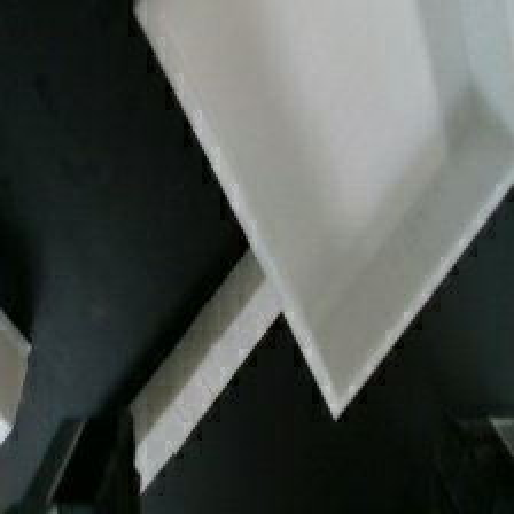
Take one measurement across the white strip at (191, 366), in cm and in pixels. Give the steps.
Physical size ≈ 4.0 cm
Endpoints: (172, 352), (221, 389)
Size in pixels = √((221 - 172)² + (389 - 352)²) = 61 px
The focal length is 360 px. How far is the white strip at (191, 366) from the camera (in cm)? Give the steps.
Depth = focal length × physical size / size in pixels = 360 × 4.0 / 61 = 23.6 cm
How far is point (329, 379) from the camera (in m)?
0.150
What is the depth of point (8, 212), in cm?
20.6
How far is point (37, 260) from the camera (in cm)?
21.8
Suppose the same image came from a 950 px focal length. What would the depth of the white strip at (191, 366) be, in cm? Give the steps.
Depth = focal length × physical size / size in pixels = 950 × 4.0 / 61 = 62.3 cm
